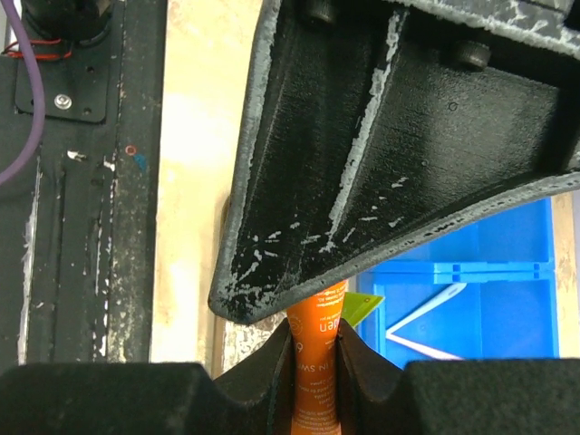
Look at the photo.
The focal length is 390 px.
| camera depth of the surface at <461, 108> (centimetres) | 7.6 |
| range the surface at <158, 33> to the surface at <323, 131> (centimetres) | 41.4 |
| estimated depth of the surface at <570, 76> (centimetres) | 6.6 |
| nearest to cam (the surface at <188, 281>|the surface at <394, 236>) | surface at <394, 236> |
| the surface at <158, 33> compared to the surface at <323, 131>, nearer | surface at <323, 131> |
